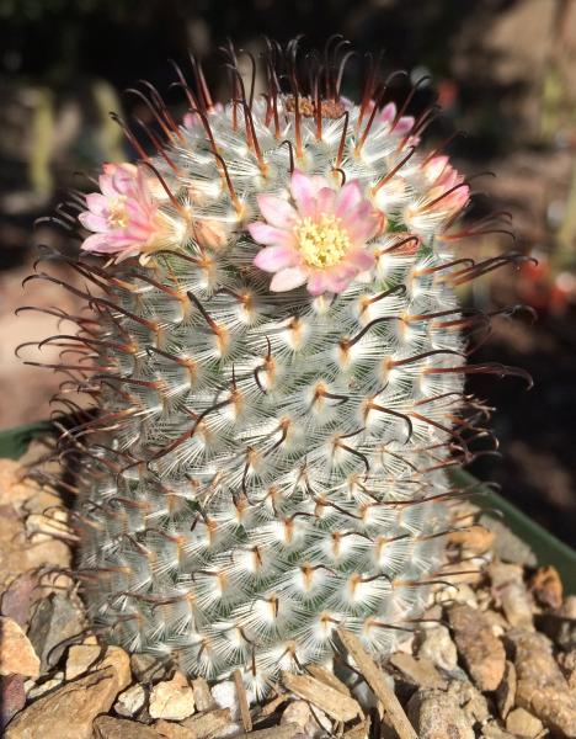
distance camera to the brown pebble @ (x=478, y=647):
207 millimeters
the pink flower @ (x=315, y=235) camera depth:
163 millimeters
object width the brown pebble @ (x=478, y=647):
7 millimeters
